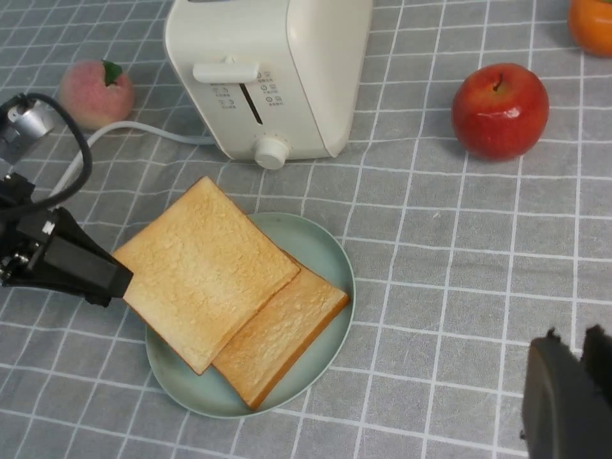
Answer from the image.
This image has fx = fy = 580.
- depth of the surface at (187, 223) (cm): 49.6
- the surface at (172, 136) observed depth (cm): 64.3
- distance camera to the surface at (360, 150) (cm): 57.0
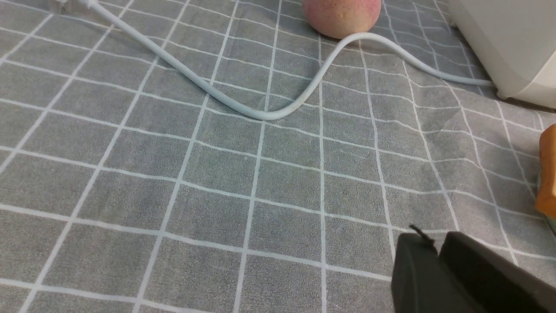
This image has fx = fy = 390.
- depth of the surface at (405, 250) (cm): 10.6
- the surface at (466, 17) observed depth (cm): 51.4
- distance camera to the surface at (395, 211) (cm): 27.9
